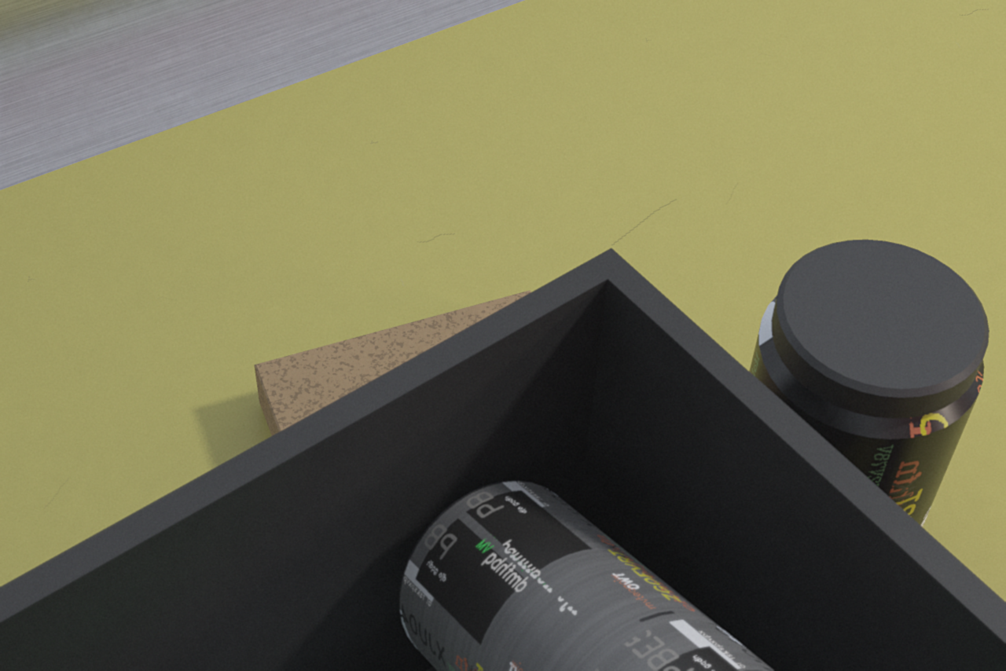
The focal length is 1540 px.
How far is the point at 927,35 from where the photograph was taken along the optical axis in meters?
0.82

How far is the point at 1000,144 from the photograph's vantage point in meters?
0.77

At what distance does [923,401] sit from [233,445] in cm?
28.2

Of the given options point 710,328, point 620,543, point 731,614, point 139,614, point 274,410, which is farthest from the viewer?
point 710,328

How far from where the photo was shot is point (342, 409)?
0.43 metres

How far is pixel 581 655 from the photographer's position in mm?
415

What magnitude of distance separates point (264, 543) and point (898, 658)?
0.597 feet

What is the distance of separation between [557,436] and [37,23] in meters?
0.39

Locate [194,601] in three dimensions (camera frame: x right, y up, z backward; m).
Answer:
(-0.087, -0.075, -0.435)

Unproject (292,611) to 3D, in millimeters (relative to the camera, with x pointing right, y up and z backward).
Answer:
(-65, -85, -474)

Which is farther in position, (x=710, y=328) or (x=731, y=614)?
(x=710, y=328)

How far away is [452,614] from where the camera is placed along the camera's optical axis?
1.491 ft

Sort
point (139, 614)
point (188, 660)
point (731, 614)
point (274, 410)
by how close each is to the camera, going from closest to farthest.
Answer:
1. point (139, 614)
2. point (188, 660)
3. point (731, 614)
4. point (274, 410)

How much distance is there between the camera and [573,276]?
468 millimetres

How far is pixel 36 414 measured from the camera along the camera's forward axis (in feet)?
2.10

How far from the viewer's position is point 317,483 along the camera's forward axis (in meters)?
0.44

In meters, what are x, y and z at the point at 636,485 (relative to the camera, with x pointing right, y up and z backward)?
(0.045, -0.050, -0.515)

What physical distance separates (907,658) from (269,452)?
7.32 inches

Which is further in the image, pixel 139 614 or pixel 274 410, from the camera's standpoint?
pixel 274 410

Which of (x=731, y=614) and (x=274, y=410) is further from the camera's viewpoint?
(x=274, y=410)

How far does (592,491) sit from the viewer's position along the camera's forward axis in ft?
1.79

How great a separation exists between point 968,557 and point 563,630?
249mm

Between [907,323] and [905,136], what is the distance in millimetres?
284
